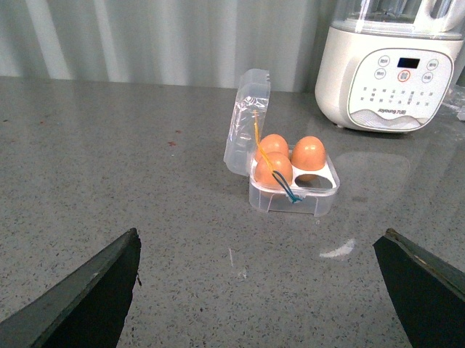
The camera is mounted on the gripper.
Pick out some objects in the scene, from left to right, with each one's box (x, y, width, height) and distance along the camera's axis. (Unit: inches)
1. clear plastic egg carton: [224, 69, 116, 148]; 12.1 in
2. brown egg: [254, 152, 39, 35]; 12.2 in
3. brown egg: [255, 134, 34, 28]; 13.5 in
4. brown egg: [291, 136, 35, 35]; 13.3 in
5. white blender: [315, 0, 150, 133]; 17.5 in

